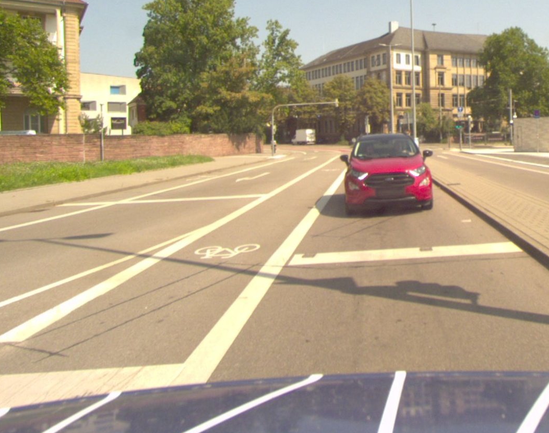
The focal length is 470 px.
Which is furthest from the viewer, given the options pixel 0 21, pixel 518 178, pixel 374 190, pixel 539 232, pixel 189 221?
pixel 0 21

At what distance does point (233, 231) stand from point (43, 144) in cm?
3448

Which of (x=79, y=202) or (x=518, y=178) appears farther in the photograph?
(x=79, y=202)

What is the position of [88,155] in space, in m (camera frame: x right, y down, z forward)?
(-13.62, -5.04, 41.53)

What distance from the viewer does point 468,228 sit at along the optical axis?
7632 millimetres

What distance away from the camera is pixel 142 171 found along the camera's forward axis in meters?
27.3

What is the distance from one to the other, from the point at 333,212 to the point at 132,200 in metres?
8.33

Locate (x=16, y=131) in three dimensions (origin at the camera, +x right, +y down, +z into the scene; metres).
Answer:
(-19.86, -7.26, 44.67)

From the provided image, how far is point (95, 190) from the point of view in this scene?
19.6 meters

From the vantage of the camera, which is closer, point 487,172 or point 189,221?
point 189,221

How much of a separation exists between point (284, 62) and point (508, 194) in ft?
147

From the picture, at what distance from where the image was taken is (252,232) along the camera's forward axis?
9.49 meters

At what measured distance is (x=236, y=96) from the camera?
5018cm

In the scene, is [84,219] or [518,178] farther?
[518,178]

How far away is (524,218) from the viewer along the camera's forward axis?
7438mm

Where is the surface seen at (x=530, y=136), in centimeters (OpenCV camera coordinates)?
(2013, -592, 3354)

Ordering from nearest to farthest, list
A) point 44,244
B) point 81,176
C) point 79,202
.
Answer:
1. point 44,244
2. point 79,202
3. point 81,176

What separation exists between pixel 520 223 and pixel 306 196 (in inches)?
310

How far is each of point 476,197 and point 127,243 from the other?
705 centimetres

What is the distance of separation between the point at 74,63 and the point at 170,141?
14696mm

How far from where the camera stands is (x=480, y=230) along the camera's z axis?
7406 millimetres

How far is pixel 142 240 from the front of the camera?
382 inches

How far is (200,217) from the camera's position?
12.0m
